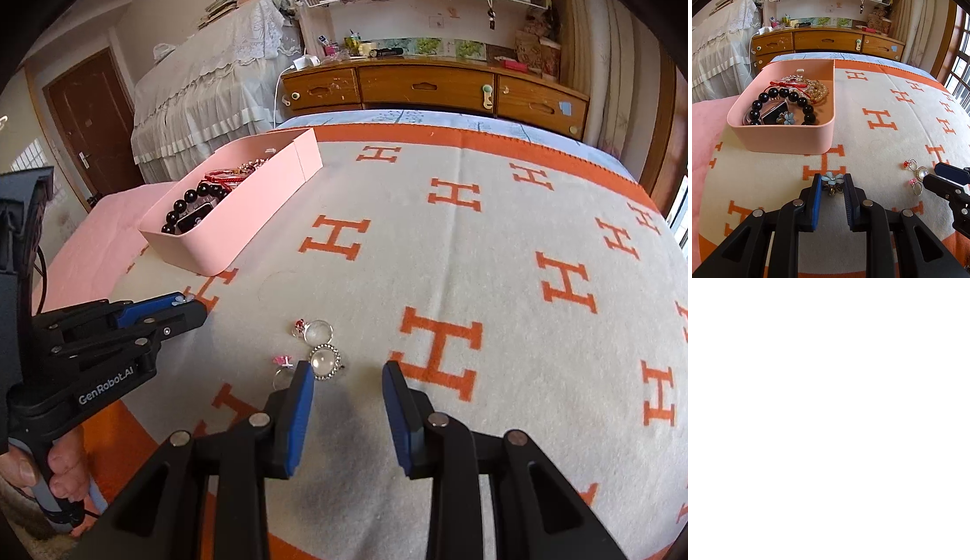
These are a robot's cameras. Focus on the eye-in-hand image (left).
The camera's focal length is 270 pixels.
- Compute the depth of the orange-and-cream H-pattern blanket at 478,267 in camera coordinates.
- 6.2 inches
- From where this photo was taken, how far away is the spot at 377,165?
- 10.5 inches
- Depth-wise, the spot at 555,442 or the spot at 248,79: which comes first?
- The spot at 555,442
